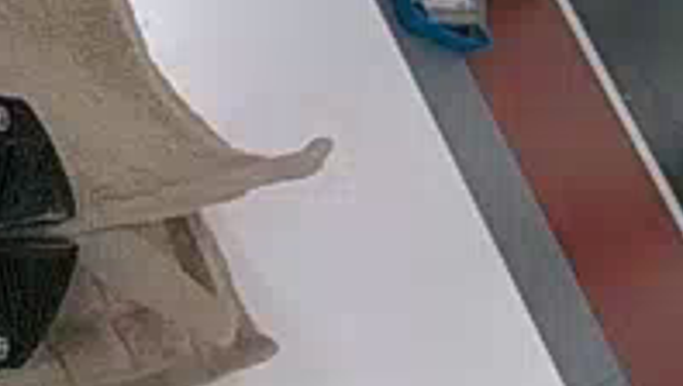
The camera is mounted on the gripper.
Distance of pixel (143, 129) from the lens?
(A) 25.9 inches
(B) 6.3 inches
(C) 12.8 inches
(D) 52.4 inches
(C)
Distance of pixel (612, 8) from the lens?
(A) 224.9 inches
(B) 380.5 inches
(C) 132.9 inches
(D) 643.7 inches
(C)
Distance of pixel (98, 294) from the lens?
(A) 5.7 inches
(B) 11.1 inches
(B)
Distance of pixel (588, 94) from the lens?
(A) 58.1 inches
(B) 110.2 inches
(B)
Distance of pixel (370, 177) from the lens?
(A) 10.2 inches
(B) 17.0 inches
(B)
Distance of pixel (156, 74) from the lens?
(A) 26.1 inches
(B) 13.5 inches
(B)
